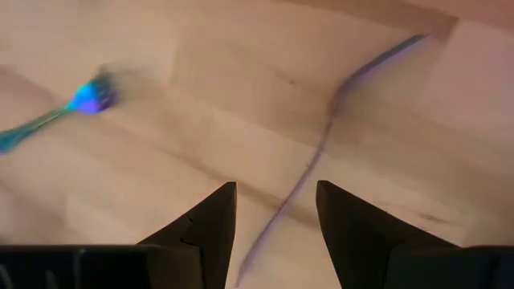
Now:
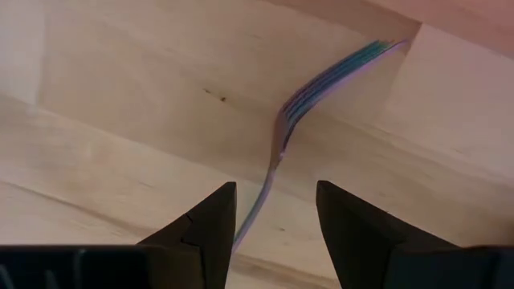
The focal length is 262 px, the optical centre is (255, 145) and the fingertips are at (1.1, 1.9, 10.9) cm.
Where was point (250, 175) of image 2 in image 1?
[307, 140]
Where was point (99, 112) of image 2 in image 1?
[210, 92]
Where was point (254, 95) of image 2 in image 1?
[315, 80]
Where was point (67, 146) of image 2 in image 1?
[186, 115]
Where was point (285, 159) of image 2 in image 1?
[334, 128]
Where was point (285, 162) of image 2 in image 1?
[335, 131]
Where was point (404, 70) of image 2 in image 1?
[441, 58]
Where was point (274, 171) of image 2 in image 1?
[327, 137]
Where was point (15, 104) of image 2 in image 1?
[157, 84]
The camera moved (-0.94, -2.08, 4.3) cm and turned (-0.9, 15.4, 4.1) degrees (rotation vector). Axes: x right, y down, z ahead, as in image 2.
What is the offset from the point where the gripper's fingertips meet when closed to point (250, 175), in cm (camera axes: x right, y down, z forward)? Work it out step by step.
Match in image 1: (307, 140)
Lens distortion: small
Corrected for the turn = (307, 140) rotated by (0.9, -15.4, -4.1) degrees = (235, 135)
Shift in y = 135 - 175 = -40 px
Pixels from centre = 135 - 145 = -10 px
Depth = (focal length * move down - pixels from centre * move ahead) / shift = (262 * (-2.08) - (-10) * 4.3) / (-40) = (-544.96 - (-43)) / (-40) = -501.96 / (-40) = 12.5 cm
Right of the camera = (x - centre x) * depth / focal length = (250 - 255) * 12.5 / 262 = -0.2 cm
Down from the camera = (y - centre y) * depth / focal length = (175 - 145) * 12.5 / 262 = 1.4 cm
Offset = (right, down, depth) - fingertips = (-0.2, 1.4, 12.5) - (1.1, 1.9, 10.9) = (-1.3, -0.5, 1.6) cm
Would the fingertips close on that exact spot? no
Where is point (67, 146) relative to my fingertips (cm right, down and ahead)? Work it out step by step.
Match in image 1: (186, 115)
Lens distortion: small
Corrected for the turn = (186, 115) rotated by (0.9, -15.4, -4.1) degrees = (100, 115)
Shift in x = 100 - 67 = 33 px
Pixels from centre = 100 - 255 = -155 px
Depth = (focal length * move right - pixels from centre * move ahead) / shift = (262 * (-0.94) - (-155) * 4.3) / 33 = (-246.28 - (-666.5)) / 33 = 420.22 / 33 = 12.7 cm
Right of the camera ~ -9.3 cm
Down from the camera ~ 0.0 cm
Offset = (right, down, depth) - fingertips = (-9.3, 0.0, 12.7) - (1.1, 1.9, 10.9) = (-10.4, -1.9, 1.8) cm
Would the fingertips close on that exact spot? no
